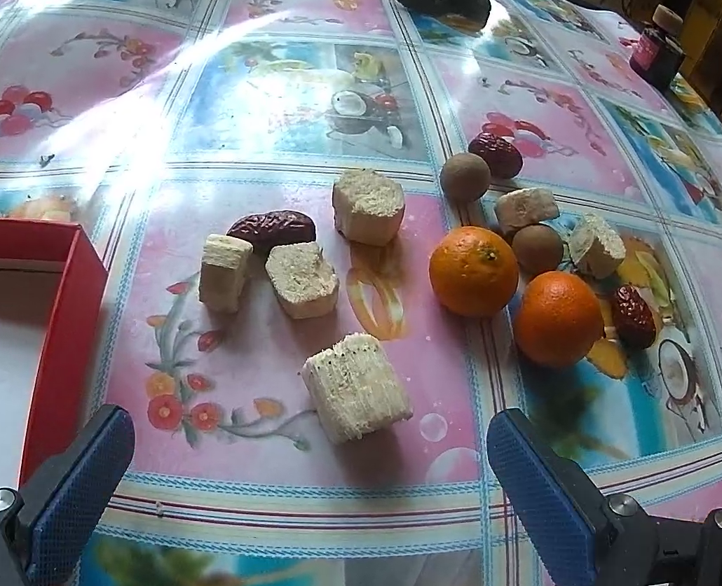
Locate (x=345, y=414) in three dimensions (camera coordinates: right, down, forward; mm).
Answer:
(-4, 33, 114)

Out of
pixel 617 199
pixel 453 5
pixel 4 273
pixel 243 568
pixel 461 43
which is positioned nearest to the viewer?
pixel 243 568

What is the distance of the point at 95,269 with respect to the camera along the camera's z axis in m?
0.129

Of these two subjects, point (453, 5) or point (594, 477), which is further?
point (453, 5)

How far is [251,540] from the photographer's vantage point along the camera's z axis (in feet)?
0.363

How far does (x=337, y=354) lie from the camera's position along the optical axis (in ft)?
0.396

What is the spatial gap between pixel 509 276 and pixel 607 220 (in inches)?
4.45

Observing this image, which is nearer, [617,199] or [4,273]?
[4,273]

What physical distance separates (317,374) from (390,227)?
0.231ft

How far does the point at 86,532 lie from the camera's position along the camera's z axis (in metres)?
0.071

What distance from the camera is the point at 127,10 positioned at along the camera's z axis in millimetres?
224

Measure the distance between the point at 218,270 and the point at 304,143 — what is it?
0.096 meters

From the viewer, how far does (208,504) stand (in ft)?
0.373

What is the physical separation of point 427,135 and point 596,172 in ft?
0.372

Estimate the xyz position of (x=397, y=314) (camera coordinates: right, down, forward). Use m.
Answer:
(0.014, 0.008, 0.160)

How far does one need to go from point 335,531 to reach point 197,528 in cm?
4.2

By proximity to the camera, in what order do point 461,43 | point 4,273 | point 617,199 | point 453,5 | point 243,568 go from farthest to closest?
point 453,5 → point 461,43 → point 617,199 → point 4,273 → point 243,568

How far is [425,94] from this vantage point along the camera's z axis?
240 millimetres

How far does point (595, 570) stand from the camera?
0.194ft

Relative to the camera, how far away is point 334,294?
5.76 inches

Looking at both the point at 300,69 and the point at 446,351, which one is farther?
the point at 300,69

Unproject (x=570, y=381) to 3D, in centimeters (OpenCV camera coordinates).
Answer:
(8.5, 3.5, 15.7)

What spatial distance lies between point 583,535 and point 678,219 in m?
0.260
